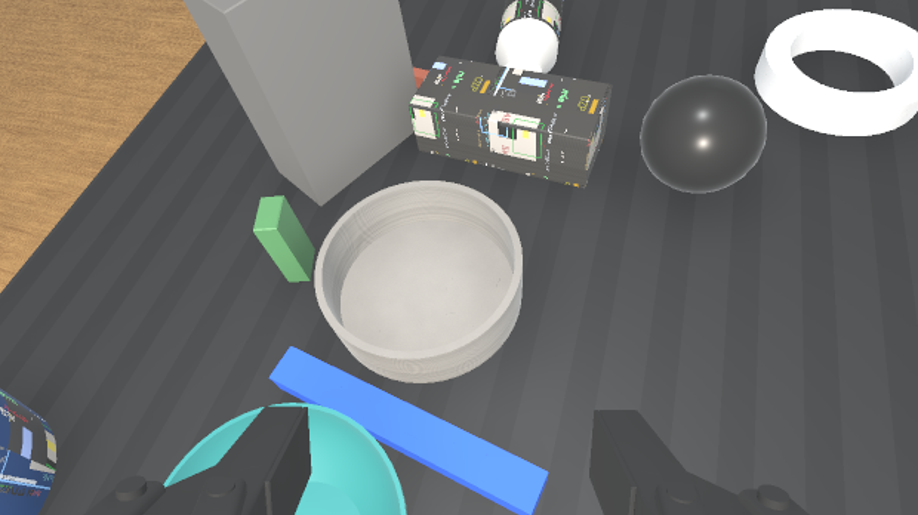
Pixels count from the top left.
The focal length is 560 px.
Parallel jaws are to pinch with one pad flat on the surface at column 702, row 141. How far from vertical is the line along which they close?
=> Approx. 51 deg.
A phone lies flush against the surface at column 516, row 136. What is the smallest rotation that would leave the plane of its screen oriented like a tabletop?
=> Approx. 90 deg.
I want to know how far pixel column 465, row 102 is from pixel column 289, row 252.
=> Approx. 15 cm.
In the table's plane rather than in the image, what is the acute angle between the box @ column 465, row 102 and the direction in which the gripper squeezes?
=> Approx. 22 deg.
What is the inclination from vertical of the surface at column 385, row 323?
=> Approx. 90 deg.
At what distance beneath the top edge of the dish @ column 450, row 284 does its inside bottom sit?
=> Approx. 4 cm.
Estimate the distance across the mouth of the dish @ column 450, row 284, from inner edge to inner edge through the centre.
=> Approx. 11 cm.
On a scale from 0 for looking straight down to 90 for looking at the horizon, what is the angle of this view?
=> Approx. 34 deg.
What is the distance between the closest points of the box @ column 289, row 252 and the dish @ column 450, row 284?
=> Approx. 2 cm.
